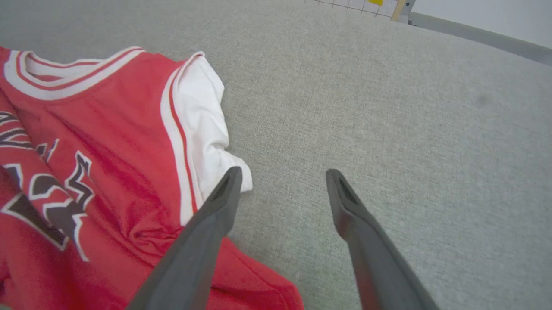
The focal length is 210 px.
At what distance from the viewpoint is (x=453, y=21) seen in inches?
29.86

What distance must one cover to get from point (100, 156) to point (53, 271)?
79 millimetres

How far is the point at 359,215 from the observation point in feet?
0.266

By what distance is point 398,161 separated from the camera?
0.171 metres

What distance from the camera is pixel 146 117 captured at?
0.558 ft

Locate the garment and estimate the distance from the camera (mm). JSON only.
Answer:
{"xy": [108, 172], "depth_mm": 151}

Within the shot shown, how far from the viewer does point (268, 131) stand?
18.1 centimetres

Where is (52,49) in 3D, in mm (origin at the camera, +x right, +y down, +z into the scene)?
(-261, -123, 231)

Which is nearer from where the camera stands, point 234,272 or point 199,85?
point 234,272

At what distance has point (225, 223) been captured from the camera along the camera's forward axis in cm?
8.2

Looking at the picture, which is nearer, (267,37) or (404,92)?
(404,92)

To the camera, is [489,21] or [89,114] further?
[489,21]

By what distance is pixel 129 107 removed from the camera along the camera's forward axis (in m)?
0.175

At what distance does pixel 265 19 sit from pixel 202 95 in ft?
0.504

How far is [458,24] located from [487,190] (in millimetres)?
942

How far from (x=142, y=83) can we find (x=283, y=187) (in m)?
0.156

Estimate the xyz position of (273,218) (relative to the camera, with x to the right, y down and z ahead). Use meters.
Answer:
(-0.002, 0.045, 0.149)

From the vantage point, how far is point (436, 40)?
0.254 m
